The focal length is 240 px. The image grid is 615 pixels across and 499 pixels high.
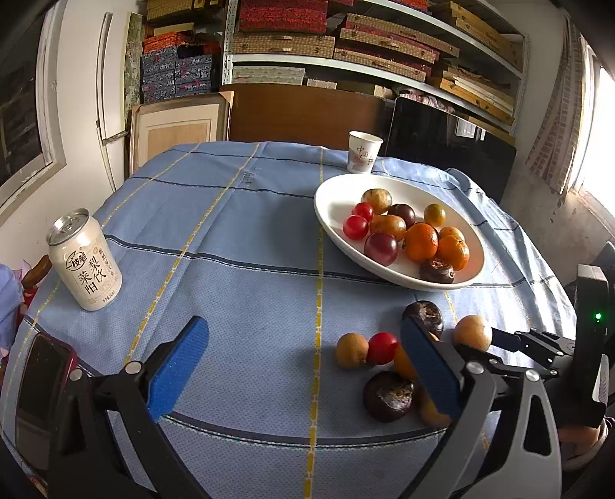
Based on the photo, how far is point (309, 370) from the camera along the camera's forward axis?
0.171 metres

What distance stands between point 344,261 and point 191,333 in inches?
7.97

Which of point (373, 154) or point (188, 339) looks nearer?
point (188, 339)

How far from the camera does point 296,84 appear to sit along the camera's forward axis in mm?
1056

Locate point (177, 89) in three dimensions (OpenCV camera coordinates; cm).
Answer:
(-77.0, -99.5, 102.4)

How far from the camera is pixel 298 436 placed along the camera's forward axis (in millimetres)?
130

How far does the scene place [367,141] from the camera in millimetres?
421

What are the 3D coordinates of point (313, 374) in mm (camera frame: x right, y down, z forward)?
(7, 96, 169)

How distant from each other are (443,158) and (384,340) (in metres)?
1.369

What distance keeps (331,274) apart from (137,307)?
20.7 centimetres

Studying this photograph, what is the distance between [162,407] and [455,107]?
176.3cm

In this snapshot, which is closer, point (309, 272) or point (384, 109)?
point (309, 272)

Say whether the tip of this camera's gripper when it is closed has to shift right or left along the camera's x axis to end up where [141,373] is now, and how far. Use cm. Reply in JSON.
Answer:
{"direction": "left", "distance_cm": 5.6}

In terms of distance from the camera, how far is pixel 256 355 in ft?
0.574

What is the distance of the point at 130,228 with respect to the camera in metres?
0.264

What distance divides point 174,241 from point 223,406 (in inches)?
7.94

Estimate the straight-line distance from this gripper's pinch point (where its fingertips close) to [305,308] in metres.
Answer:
0.088

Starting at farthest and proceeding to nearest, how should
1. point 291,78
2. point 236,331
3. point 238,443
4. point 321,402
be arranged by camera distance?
point 291,78 → point 236,331 → point 321,402 → point 238,443

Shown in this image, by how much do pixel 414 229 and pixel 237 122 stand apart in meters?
1.215

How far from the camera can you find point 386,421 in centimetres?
13.1

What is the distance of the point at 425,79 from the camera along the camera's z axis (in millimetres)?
960

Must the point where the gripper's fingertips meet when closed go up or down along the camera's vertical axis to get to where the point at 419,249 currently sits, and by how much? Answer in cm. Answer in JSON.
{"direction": "up", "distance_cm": 3.9}

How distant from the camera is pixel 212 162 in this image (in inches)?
17.80

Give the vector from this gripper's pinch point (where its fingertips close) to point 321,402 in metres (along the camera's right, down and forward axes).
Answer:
(0.013, 0.078, 0.021)

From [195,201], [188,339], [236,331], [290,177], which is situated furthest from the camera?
[290,177]

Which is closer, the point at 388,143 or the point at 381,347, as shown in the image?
the point at 381,347

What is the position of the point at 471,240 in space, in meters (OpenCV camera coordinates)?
(0.257, -0.019, 0.296)
